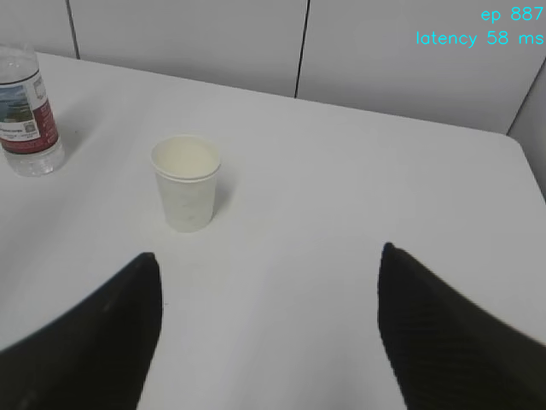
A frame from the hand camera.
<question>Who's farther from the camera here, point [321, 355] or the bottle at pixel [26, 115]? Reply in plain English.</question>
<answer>My answer is the bottle at pixel [26, 115].</answer>
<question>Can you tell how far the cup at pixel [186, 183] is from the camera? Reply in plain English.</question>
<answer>Maybe 0.413 meters.</answer>
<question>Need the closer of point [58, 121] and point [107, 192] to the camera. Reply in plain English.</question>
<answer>It looks like point [107, 192] is nearer.</answer>
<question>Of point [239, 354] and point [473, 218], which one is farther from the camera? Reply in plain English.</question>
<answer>Point [473, 218], I'd say.</answer>
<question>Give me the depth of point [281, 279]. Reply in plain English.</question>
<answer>Estimated at 0.439 meters.</answer>
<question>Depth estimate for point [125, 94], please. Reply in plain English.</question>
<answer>Close to 0.684 meters.</answer>
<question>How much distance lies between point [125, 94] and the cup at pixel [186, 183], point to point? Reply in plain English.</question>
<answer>They're about 0.346 meters apart.</answer>
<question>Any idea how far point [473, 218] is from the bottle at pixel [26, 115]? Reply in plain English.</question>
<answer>Somewhere around 0.542 meters.</answer>
